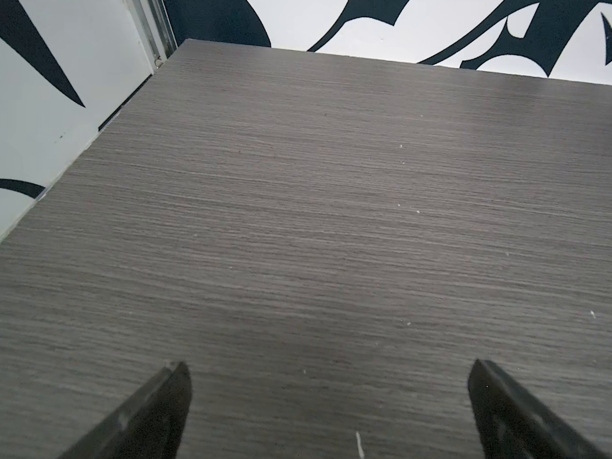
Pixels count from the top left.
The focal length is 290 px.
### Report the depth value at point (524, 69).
It's 35.4 centimetres away.

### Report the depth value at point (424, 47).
It's 35.7 centimetres away.

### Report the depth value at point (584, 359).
It's 15.8 centimetres away.

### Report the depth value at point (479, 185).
It's 23.5 centimetres away.

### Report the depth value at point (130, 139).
It's 27.4 centimetres away.

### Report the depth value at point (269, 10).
It's 36.0 centimetres away.

